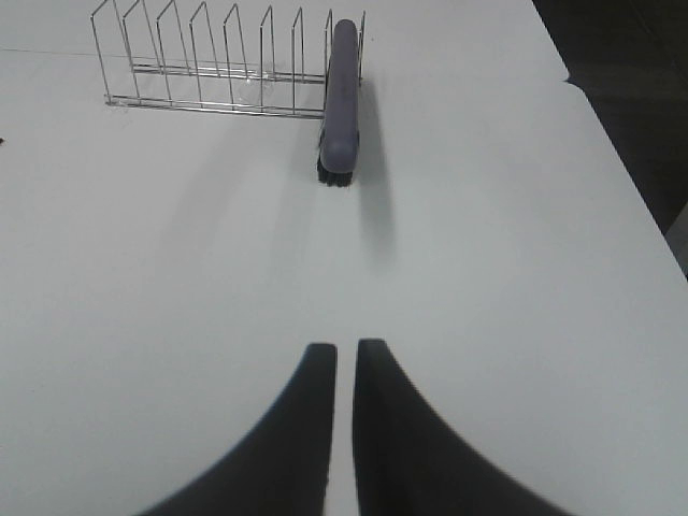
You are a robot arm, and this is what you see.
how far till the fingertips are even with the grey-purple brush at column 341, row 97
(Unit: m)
The gripper's remaining advance to be level with the grey-purple brush at column 341, row 97 is 0.377m.
